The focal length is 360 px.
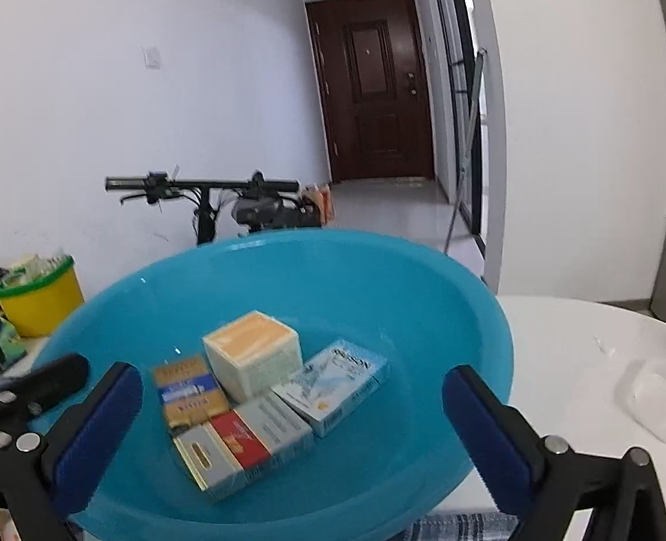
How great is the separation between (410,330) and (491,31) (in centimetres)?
133.4

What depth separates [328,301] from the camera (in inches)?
14.25

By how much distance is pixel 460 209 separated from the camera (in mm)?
2872

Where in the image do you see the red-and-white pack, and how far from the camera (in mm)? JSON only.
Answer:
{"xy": [242, 447], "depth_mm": 217}

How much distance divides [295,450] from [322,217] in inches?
106.78

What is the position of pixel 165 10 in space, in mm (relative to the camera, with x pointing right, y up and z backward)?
(-642, 1061, -1040)

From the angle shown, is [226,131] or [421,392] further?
[226,131]

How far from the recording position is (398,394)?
27.3 cm

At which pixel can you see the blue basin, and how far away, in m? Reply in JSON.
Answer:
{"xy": [437, 293], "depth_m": 0.272}

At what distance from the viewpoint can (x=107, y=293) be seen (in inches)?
11.41

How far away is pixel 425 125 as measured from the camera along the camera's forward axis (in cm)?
361.9

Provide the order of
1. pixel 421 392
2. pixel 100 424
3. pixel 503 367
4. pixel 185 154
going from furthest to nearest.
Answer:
pixel 185 154, pixel 421 392, pixel 503 367, pixel 100 424

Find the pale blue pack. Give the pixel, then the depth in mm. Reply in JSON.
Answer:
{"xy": [338, 386], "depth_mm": 269}

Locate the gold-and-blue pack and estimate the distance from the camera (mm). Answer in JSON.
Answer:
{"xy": [187, 392], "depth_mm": 271}

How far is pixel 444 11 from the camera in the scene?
220.5cm

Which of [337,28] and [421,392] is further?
[337,28]

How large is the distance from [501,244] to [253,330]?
136.0cm

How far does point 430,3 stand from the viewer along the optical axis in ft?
7.623

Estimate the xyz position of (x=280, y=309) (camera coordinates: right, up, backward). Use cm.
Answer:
(-5.5, -4.1, -37.4)

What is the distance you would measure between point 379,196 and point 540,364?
3.469 m

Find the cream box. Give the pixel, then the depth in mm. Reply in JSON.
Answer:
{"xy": [254, 351], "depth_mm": 262}

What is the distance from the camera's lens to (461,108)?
8.058 feet
